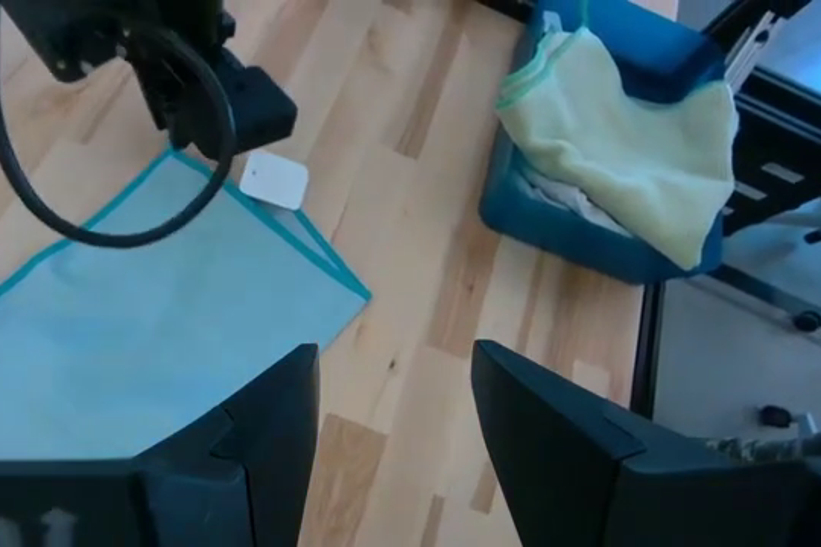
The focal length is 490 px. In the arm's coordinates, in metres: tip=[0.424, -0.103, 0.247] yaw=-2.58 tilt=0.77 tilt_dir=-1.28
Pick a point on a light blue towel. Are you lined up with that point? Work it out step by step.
Light blue towel: at (119, 336)
Spot straight below the gripper: (274, 440)
Error right in the image ≈ -0.108 m
Error up in the image ≈ 0.065 m
Image right, in the arm's axes = (cos(yaw), sin(yaw)) = (cos(-2.58), sin(-2.58)) = (-0.846, -0.533)
Image up, in the arm's axes = (-sin(yaw), cos(yaw)) = (0.533, -0.846)
Move = error right · image right + error up · image up = -0.108 · (-0.846, -0.533) + 0.065 · (0.533, -0.846) = (0.126, 0.003) m
Target = tip + move = (0.424, -0.103) + (0.126, 0.003) = (0.550, -0.100) m
Length of the move = √(0.126² + 0.003²) = 0.126 m
Lined up (within 0.02 m)? 0.126 ≥ 0.02, so no
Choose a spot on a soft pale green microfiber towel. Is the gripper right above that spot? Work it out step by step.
Soft pale green microfiber towel: at (639, 151)
Spot straight below the gripper: (274, 440)
Error right in the image ≈ 0.309 m
Error up in the image ≈ 0.247 m
Image right, in the arm's axes = (cos(yaw), sin(yaw)) = (cos(-2.58), sin(-2.58)) = (-0.846, -0.533)
Image up, in the arm's axes = (-sin(yaw), cos(yaw)) = (0.533, -0.846)
Move = error right · image right + error up · image up = 0.309 · (-0.846, -0.533) + 0.247 · (0.533, -0.846) = (-0.130, -0.374) m
Target = tip + move = (0.424, -0.103) + (-0.130, -0.374) = (0.294, -0.477) m
Length of the move = √((-0.130)² + (-0.374)²) = 0.396 m
Lined up (within 0.02 m)? 0.396 ≥ 0.02, so no
